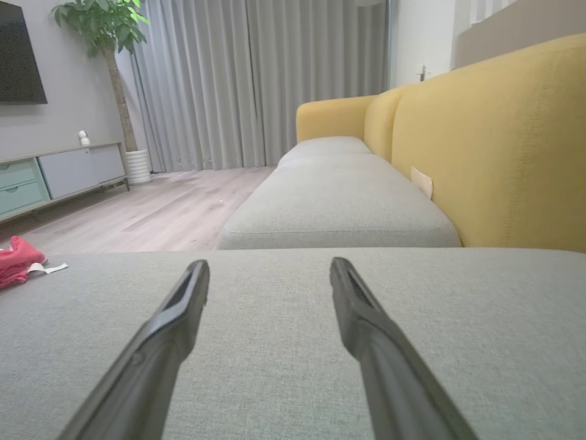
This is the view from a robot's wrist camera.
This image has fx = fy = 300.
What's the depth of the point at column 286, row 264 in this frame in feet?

1.4

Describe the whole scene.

This is a living room seen from just above a light grey sofa seat, with two dark gripper fingers in the foreground. The sofa has yellow backrests along the right, and a red item lies at the left edge. Further back are a low cabinet, part of a dark screen on the wall, a tall potted plant, a pale wood floor and long grey curtains.

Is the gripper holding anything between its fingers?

No, it's empty.

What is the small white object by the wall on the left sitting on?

The low cabinet

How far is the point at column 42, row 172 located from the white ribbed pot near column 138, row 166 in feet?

4.3

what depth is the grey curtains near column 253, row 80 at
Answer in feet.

12.2

